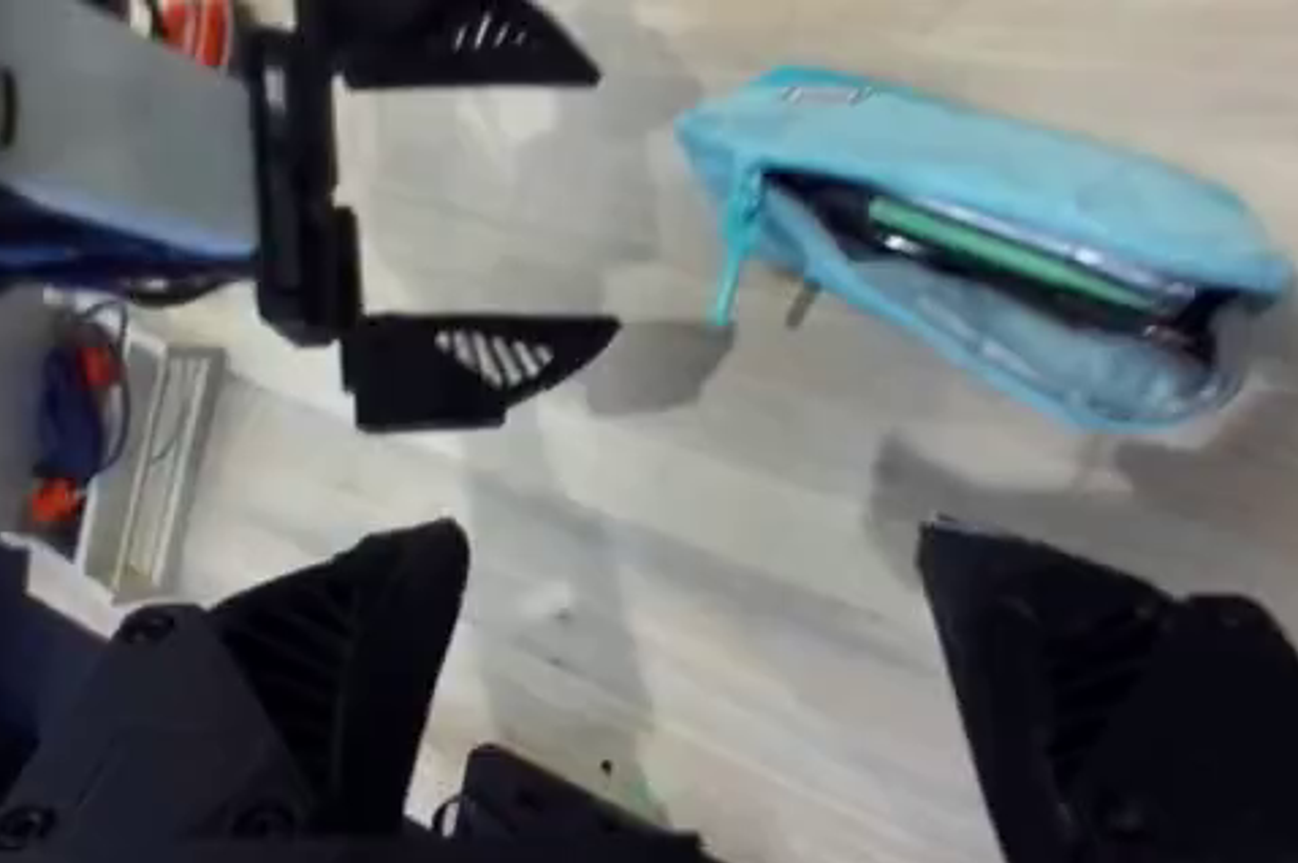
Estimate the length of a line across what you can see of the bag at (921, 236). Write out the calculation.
Physical size: about 20.8 cm
Opposite edges: (699, 174), (1246, 327)
Size in the image = sqrt((1246 - 699)^2 + (327 - 174)^2) = 568 px
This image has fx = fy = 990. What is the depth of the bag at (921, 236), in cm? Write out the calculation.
Distance from the camera = focal length * physical size / size in the image = 990 * 20.8 / 568 = 36.3 cm
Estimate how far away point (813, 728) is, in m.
0.472
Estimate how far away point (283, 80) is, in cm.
33.3
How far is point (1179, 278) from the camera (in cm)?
33.5
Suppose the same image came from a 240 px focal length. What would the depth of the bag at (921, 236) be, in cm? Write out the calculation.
Distance from the camera = focal length * physical size / size in the image = 240 * 20.8 / 568 = 8.8 cm
